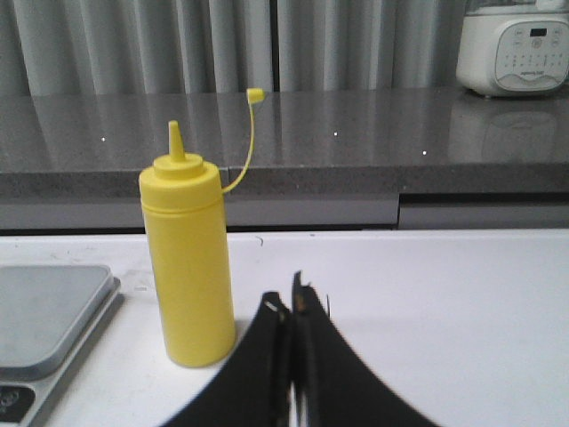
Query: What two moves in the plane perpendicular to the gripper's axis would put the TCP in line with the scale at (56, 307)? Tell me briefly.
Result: You'd move 0.209 m left and 0.157 m down.
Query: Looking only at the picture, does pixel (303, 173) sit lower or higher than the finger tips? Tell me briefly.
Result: In the picture, pixel (303, 173) appears higher than the finger tips.
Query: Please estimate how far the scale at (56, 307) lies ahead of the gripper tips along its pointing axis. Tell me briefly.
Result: Still 0.242 m.
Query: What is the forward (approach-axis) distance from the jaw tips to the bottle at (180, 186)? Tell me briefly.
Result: 0.202 m or so.
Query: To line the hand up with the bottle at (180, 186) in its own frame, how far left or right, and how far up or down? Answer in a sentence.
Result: It's 0.077 m left and 0.029 m down in the gripper's frame.
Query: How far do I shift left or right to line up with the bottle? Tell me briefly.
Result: 0.077 m left.
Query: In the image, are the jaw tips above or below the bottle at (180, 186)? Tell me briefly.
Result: The jaw tips appear below the bottle at (180, 186) in the image.
